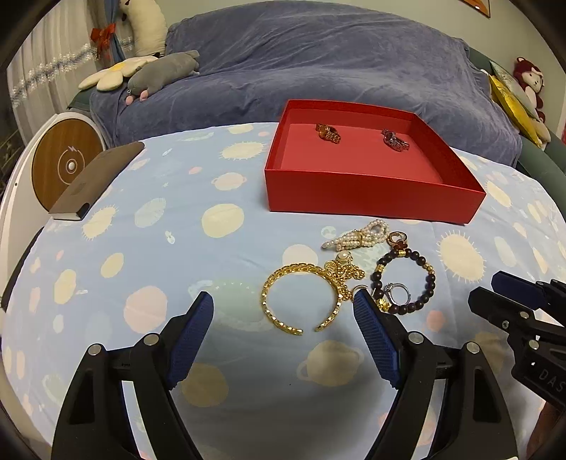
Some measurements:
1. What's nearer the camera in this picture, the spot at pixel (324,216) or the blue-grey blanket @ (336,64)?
spot at pixel (324,216)
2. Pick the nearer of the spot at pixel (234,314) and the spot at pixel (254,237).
spot at pixel (234,314)
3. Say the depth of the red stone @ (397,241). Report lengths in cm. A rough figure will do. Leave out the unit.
18
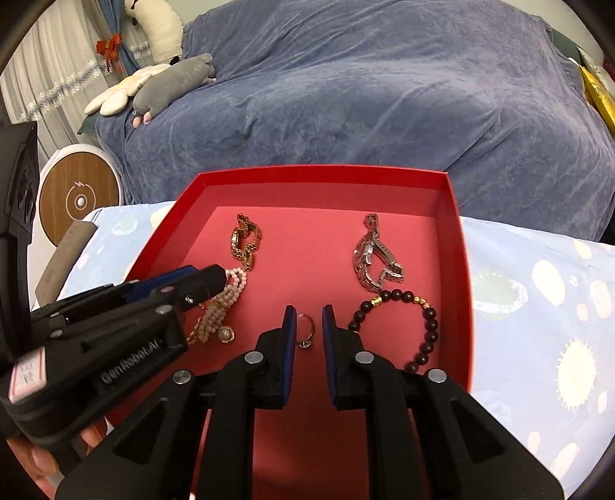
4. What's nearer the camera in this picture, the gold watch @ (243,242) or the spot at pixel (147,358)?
spot at pixel (147,358)
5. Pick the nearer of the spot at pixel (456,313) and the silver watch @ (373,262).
spot at pixel (456,313)
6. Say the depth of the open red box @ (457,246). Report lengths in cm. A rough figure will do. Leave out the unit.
12
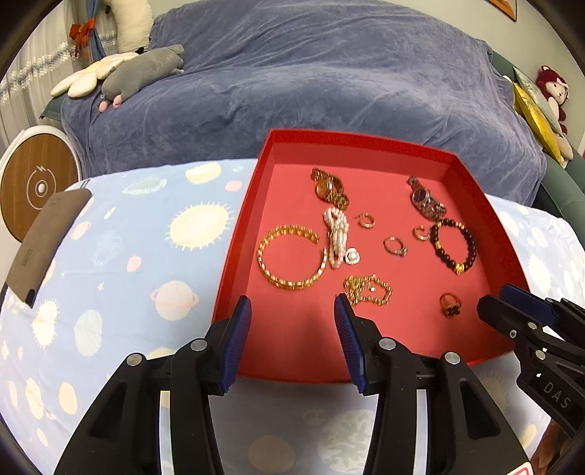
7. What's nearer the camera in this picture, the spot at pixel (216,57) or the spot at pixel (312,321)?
spot at pixel (312,321)
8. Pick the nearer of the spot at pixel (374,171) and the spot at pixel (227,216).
spot at pixel (227,216)
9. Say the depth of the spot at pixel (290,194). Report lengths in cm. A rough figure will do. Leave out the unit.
23
